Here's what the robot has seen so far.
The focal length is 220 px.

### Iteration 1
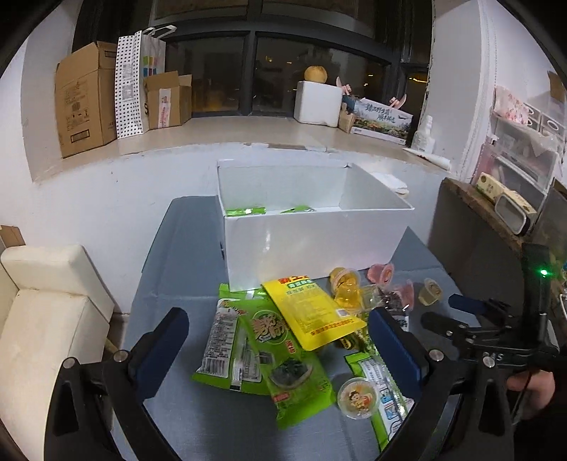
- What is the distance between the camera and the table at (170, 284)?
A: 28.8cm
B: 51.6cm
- A: 28.8cm

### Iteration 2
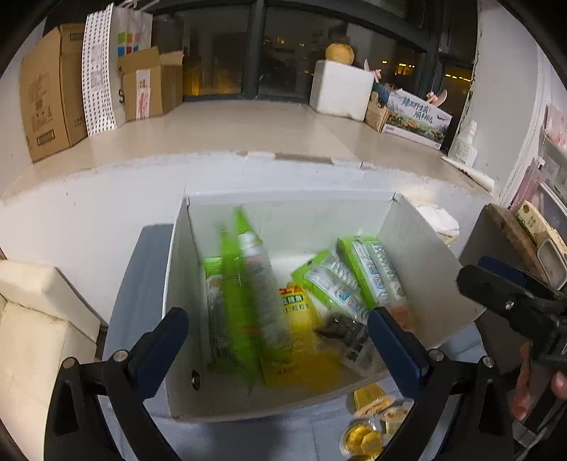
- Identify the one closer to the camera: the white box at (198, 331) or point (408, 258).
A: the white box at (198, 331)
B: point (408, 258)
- A: the white box at (198, 331)
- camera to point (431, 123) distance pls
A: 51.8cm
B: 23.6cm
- A: 51.8cm
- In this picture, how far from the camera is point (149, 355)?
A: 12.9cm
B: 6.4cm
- B: 6.4cm
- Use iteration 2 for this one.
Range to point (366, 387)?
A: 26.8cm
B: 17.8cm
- B: 17.8cm
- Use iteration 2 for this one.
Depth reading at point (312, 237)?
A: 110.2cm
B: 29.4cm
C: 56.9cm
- B: 29.4cm
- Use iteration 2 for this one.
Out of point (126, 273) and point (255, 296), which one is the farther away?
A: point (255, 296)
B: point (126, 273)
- B: point (126, 273)
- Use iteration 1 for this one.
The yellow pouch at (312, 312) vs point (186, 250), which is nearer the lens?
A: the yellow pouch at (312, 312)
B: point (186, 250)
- A: the yellow pouch at (312, 312)
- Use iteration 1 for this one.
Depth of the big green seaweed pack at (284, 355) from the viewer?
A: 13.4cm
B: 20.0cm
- B: 20.0cm
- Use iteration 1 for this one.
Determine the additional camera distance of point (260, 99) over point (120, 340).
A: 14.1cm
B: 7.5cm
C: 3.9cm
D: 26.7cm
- A: 14.1cm
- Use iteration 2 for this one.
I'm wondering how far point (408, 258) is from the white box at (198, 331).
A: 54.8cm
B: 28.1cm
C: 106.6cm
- B: 28.1cm
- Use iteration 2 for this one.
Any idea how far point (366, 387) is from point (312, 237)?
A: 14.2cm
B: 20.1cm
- B: 20.1cm
